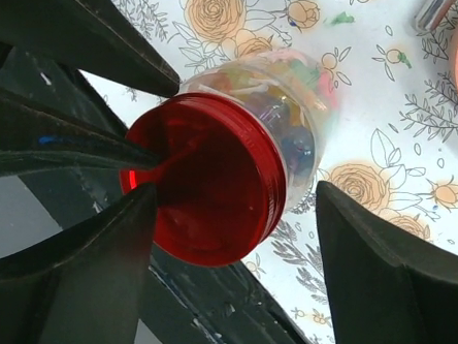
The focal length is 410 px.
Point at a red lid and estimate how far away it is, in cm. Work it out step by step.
Pixel: (221, 179)
Endpoints: (160, 105), (250, 250)
Apparent span = √((250 - 160)² + (250 - 105)²) = 171 px
Actual span ≈ 5.9 cm
Distance = focal length · actual span / apparent span = 410 · 5.9 / 171 = 14.1 cm
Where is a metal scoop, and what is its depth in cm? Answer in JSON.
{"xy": [436, 6], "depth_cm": 20.0}
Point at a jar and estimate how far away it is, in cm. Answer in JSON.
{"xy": [238, 139], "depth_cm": 13.1}
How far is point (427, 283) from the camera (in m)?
0.061
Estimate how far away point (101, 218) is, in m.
0.107
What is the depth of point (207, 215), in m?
0.143
